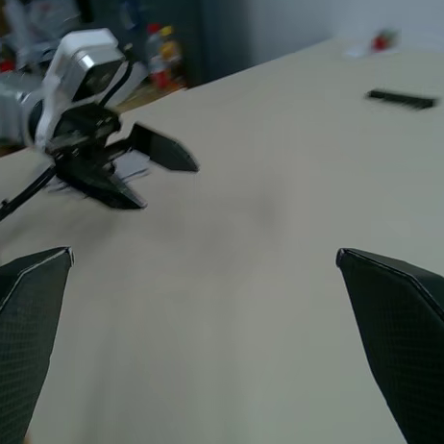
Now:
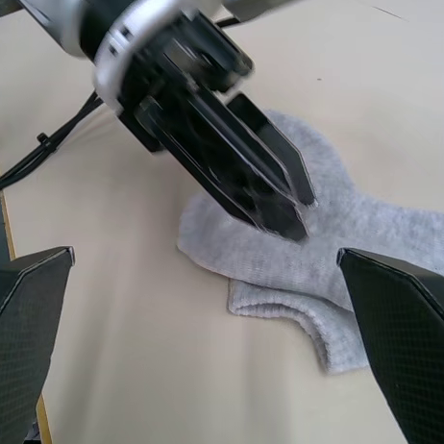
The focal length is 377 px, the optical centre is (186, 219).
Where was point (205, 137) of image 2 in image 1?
moved
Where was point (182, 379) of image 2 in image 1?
out of view
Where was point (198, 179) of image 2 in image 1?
moved
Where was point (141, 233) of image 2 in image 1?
[131, 349]
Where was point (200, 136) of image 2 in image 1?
moved
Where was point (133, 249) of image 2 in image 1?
[123, 364]
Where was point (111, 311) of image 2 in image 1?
[106, 420]
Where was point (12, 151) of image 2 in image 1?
hidden
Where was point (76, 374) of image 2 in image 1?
out of view
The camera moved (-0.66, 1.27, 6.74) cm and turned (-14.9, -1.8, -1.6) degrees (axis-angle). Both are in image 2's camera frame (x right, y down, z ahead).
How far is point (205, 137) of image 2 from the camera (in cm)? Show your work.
Match in image 1: it moved, so can't triangulate
Depth by eye ≈ 14.2 cm
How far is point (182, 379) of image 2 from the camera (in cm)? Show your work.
Match in image 1: out of view, so can't triangulate
Depth by eye ≈ 18.1 cm
